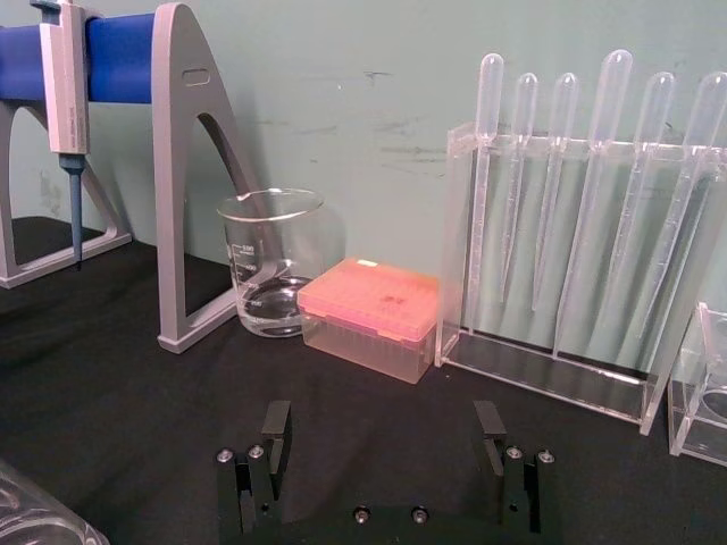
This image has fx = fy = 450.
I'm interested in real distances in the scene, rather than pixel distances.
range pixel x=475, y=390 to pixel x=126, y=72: 37.9 cm
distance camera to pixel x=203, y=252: 57.3 cm
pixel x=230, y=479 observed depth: 12.8 cm
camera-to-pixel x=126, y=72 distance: 36.4 cm
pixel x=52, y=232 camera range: 67.9 cm
